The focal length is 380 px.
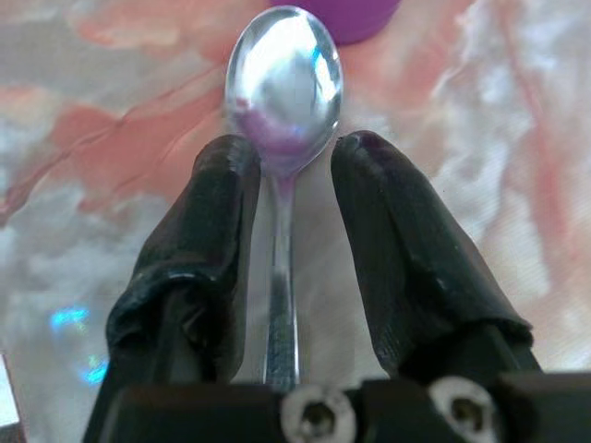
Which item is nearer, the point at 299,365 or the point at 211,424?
the point at 211,424

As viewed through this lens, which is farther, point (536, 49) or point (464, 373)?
point (536, 49)

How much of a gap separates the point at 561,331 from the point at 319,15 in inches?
4.88

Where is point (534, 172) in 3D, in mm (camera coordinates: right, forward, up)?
(89, 134, 17)

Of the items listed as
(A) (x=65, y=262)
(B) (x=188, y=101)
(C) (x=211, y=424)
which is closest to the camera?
(C) (x=211, y=424)

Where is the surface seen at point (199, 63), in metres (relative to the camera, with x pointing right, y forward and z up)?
(-0.037, 0.155, 0.064)

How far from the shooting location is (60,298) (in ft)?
0.38

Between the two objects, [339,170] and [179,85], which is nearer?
[339,170]

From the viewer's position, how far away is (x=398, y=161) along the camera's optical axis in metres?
0.08

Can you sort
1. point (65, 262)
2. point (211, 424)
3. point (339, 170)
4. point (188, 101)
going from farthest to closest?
point (188, 101) > point (65, 262) > point (339, 170) > point (211, 424)

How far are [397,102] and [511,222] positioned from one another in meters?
0.06

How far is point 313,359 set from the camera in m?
0.10

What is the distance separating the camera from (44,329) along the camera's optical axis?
4.34 inches

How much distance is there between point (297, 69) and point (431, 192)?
0.07 meters

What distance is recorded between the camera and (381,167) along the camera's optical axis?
0.08 meters

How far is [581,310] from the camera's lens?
0.11 metres

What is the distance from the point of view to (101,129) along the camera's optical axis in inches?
5.67

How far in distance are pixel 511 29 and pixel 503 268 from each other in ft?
0.37

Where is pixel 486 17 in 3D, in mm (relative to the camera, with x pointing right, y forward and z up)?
(89, 166, 90)

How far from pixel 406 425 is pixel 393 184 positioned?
0.132 ft

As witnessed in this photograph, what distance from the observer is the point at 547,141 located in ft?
0.46

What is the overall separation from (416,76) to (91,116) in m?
0.13

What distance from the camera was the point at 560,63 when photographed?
0.510ft
